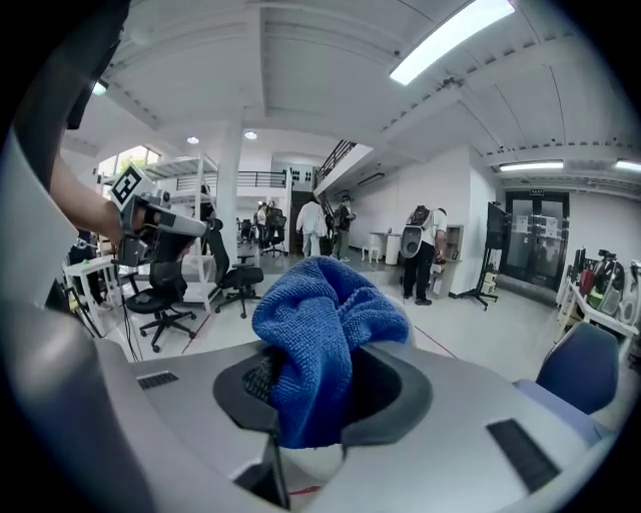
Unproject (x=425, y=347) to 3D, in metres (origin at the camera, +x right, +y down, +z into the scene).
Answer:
(1.080, 0.937, 1.302)

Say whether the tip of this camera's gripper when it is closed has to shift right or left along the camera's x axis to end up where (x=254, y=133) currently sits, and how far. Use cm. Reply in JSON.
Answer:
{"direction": "left", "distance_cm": 328.1}

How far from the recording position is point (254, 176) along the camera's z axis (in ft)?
24.605

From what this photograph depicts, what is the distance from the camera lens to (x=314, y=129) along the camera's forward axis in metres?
2.089

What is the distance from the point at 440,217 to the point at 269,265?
3.217m

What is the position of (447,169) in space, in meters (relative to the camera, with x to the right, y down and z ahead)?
(2.560, -1.841, 2.357)

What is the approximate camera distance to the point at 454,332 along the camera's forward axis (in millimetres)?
1457

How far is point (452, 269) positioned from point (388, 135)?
2.751 metres

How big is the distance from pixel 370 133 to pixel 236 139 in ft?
7.577

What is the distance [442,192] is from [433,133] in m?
1.202

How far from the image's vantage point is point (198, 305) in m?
1.815

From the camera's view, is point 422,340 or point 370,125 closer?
point 422,340

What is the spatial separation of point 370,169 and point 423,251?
138.06 inches

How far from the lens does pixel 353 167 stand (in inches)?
146.08

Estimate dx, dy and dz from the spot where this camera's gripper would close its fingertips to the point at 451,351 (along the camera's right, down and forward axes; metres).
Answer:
(1.363, 0.927, 1.071)

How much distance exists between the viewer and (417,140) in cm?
228.8

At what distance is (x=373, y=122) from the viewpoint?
6.863ft

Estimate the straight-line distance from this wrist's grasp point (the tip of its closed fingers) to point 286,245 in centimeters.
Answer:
448.1

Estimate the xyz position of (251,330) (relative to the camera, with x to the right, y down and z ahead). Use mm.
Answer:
(-801, 802, 1528)

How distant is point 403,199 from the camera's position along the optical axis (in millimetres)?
3715

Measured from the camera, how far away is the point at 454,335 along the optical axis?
140.6cm

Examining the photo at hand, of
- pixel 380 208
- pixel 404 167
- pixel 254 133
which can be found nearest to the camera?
pixel 404 167

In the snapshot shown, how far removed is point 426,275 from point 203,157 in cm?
342.8

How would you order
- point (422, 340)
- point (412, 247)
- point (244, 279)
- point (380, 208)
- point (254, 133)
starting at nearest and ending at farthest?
point (422, 340) → point (244, 279) → point (412, 247) → point (380, 208) → point (254, 133)

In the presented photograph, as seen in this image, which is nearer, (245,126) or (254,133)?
(245,126)

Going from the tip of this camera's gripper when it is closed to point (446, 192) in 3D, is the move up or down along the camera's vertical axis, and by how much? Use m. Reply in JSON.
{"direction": "up", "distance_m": 1.407}

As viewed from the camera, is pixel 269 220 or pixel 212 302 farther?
pixel 269 220
